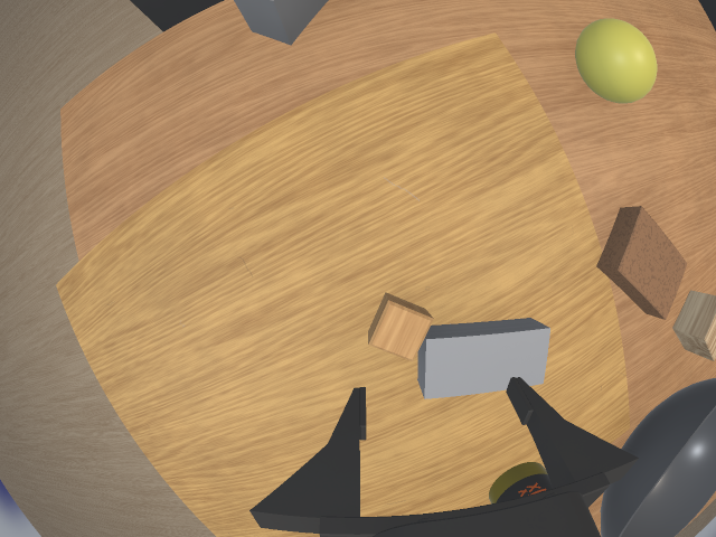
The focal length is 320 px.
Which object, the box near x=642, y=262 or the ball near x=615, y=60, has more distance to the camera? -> box
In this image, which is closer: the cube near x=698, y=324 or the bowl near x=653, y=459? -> bowl
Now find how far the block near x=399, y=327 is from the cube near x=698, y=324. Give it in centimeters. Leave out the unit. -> 24.1
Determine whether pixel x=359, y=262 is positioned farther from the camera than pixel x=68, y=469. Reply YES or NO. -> NO
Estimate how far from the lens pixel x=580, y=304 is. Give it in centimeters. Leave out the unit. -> 16.9
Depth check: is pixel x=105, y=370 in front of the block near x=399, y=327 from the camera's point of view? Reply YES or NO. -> NO
